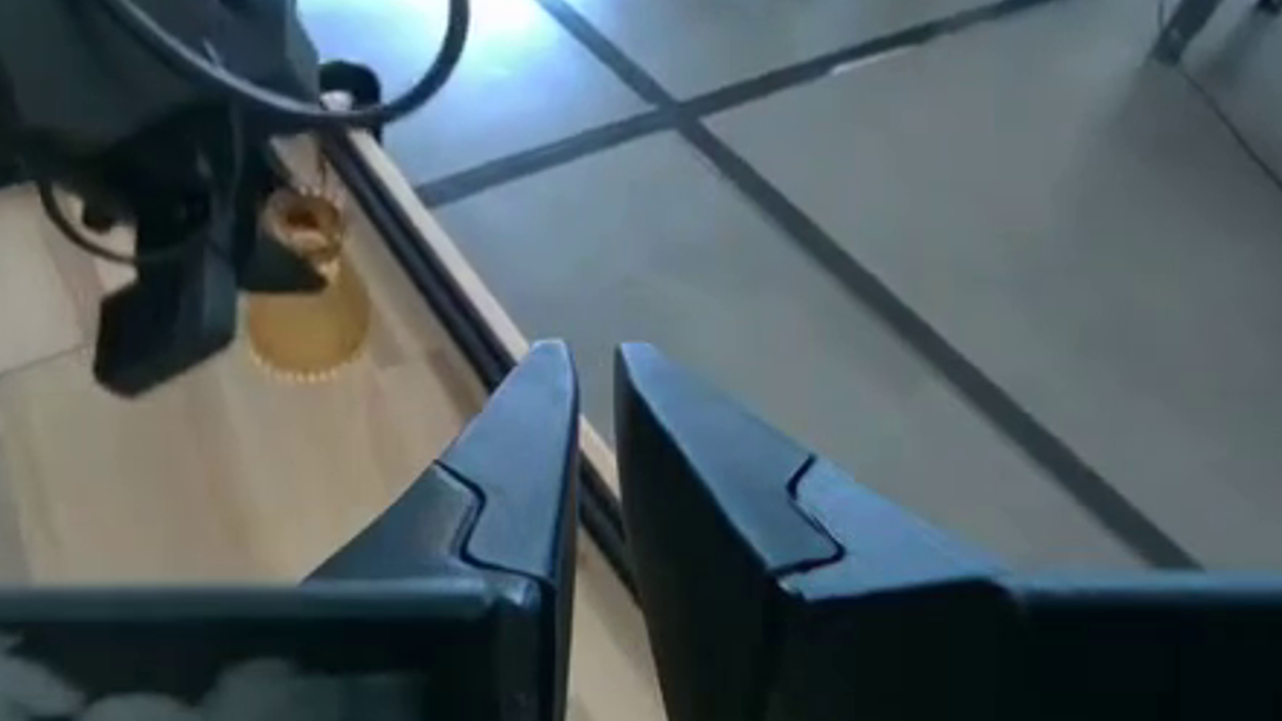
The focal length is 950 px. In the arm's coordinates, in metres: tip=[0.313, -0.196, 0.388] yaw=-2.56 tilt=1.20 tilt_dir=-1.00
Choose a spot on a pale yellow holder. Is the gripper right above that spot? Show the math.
Pale yellow holder: pixel (306, 327)
Spot straight below the gripper: below the picture
Gap right in the picture ≈ -0.111 m
Gap up in the picture ≈ 0.257 m
Picture right, in the arm's axes = (cos(yaw), sin(yaw)) = (cos(-2.56), sin(-2.56)) = (-0.836, -0.549)
Picture up, in the arm's axes = (-sin(yaw), cos(yaw)) = (0.549, -0.836)
Move = gap right × picture right + gap up × picture up = -0.111 × (-0.836, -0.549) + 0.257 × (0.549, -0.836) = (0.234, -0.154) m
Goal = tip + move = (0.313, -0.196) + (0.234, -0.154) = (0.547, -0.350) m
Distance to move = √(0.234² + (-0.154)²) = 0.280 m
Lined up (within 0.02 m)? 0.280 ≥ 0.02, so no
